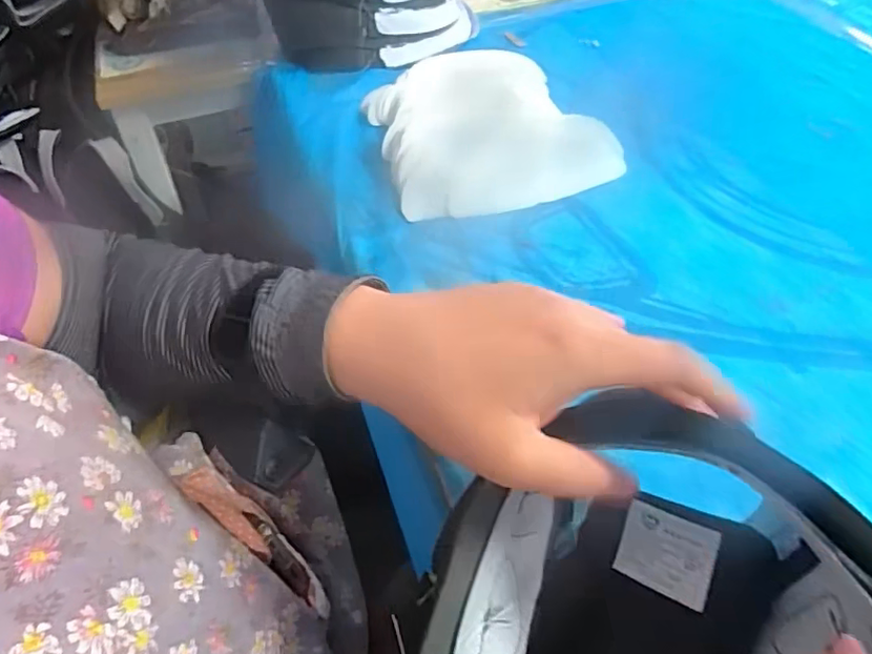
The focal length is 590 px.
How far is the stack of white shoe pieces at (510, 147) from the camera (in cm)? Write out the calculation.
Edge pixels: (381, 145), (622, 147)
True span ≈ 25.7 cm
Apparent span = √((622 − 381)² + (147 − 145)²) = 241 px
Distance from the camera = focal length × true span / apparent span = 590 × 25.7 / 241 = 62.9 cm
